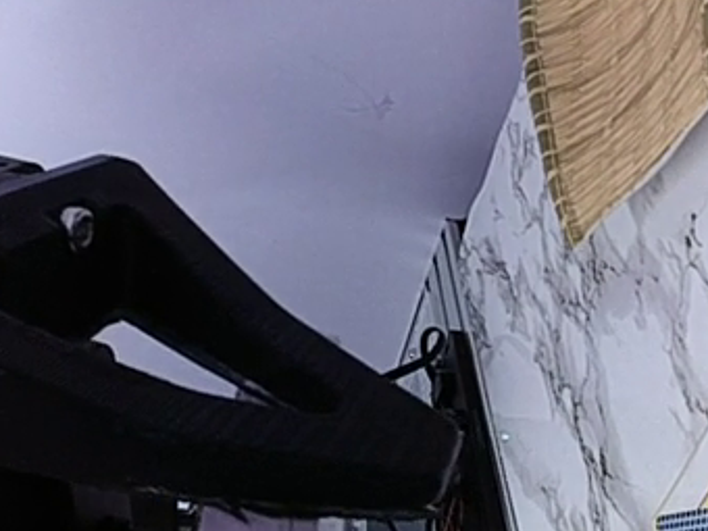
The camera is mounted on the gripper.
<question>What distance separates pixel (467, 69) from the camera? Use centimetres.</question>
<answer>53.6cm</answer>
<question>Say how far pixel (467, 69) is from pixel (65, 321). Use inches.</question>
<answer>18.9in</answer>
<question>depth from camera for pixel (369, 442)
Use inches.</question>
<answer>3.2in</answer>
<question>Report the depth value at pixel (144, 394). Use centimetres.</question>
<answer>7.6cm</answer>
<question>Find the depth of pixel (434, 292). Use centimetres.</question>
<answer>65.2cm</answer>
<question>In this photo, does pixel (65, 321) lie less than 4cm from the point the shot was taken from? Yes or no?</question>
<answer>no</answer>
